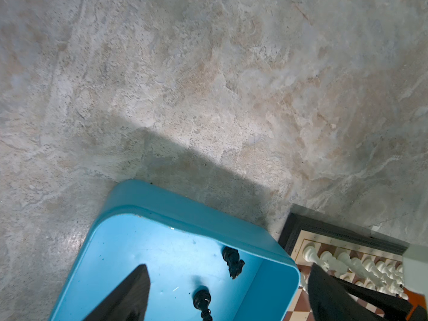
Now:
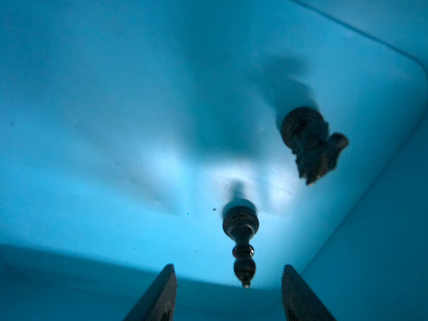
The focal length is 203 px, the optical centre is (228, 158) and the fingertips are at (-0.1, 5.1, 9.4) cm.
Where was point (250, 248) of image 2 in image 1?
[208, 310]
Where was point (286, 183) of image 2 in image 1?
[223, 276]
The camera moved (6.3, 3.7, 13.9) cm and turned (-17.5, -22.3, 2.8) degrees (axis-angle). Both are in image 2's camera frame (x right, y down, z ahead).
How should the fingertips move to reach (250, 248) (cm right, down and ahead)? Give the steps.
Same point in image 1: (208, 310)
Lens distortion: small
Without the rotation = (208, 310) rotated by (17.5, 22.3, -2.8) degrees = (292, 232)
Parallax in x = 292 − 250 = 42 px
Pixels from centre = 292 − 228 = 64 px
Depth = (focal length × move right − pixels from centre × move ahead) ÷ parallax = (203 × 6.3 − 64 × 13.9) ÷ 42 = (1278.9 − 889.6) ÷ 42 = 389.3 ÷ 42 = 9.3 cm
Right of the camera ≈ 1.0 cm
Down from the camera ≈ 3.8 cm
From the fingertips = (right, down, depth) − fingertips = (1.0, 3.8, 9.3) − (-0.1, 5.1, 9.4) = (1.1, -1.3, -0.1) cm
If I closed now, would that point be between the fingertips? maybe
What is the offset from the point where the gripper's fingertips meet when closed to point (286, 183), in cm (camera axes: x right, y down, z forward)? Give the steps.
Same point in image 1: (223, 276)
Lens distortion: small, but non-square pixels can throw off triangulation
Estimated depth ≈ 10.2 cm
Right of the camera = (x − centre x) × depth ÷ focal length = (286 − 228) × 10.2 ÷ 203 = 2.9 cm
Down from the camera = (y − centre y) × depth ÷ focal length = (183 − 158) × 10.2 ÷ 203 = 1.3 cm
From the fingertips = (right, down, depth) − fingertips = (2.9, 1.3, 10.2) − (-0.1, 5.1, 9.4) = (3.0, -3.8, 0.8) cm
If I closed now, would that point be between the fingertips? no
